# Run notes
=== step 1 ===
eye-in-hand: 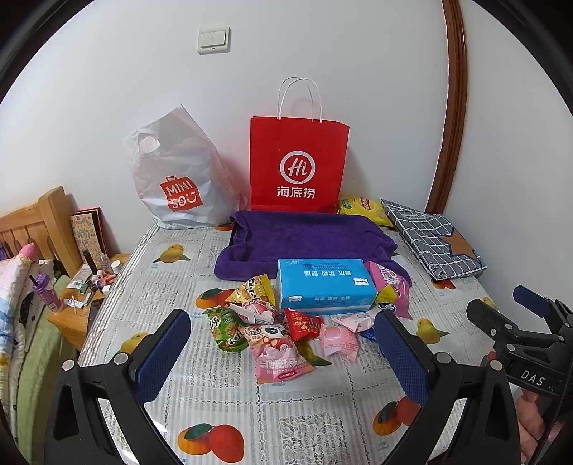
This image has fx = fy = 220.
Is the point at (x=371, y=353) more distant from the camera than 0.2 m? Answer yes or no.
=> Yes.
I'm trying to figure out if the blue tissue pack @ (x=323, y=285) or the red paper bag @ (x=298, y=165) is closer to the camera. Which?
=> The blue tissue pack.
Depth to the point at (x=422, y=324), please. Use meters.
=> Roughly 0.330 m.
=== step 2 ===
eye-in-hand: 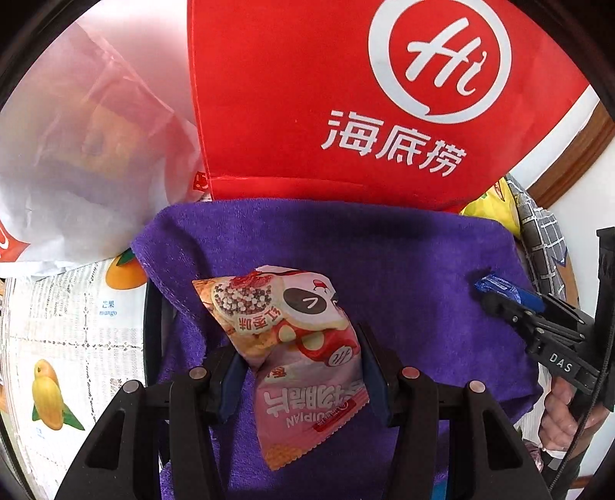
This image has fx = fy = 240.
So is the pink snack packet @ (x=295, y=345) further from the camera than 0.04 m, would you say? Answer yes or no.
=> Yes.
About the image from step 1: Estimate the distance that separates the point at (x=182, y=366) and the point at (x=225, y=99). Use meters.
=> Roughly 0.614 m.
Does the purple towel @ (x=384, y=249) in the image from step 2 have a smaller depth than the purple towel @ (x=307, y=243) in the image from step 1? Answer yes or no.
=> Yes.
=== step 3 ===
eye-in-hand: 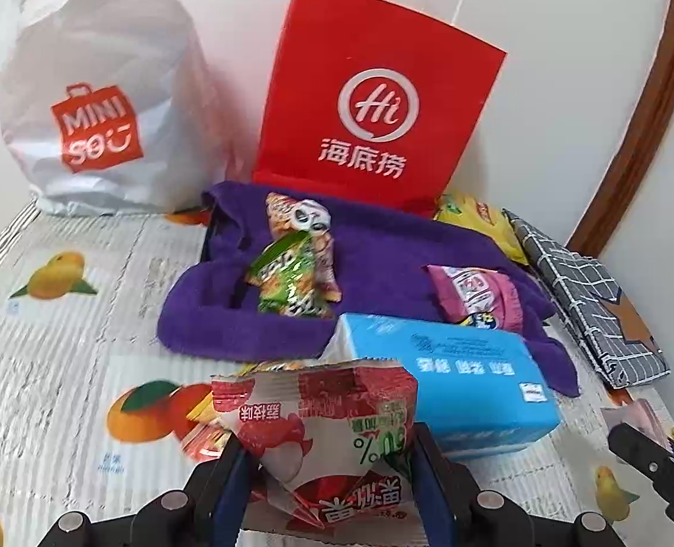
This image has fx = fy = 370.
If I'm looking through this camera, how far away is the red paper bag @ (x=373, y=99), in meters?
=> Roughly 0.353 m.
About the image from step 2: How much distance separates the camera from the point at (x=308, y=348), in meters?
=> Roughly 0.087 m.
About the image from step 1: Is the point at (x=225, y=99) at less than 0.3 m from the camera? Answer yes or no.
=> No.
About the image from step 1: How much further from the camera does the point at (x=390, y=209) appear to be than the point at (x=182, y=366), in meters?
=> Roughly 0.330 m.
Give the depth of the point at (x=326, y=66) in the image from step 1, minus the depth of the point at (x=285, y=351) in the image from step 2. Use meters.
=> 0.359 m.
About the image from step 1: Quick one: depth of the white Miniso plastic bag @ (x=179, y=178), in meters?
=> Roughly 0.436 m.
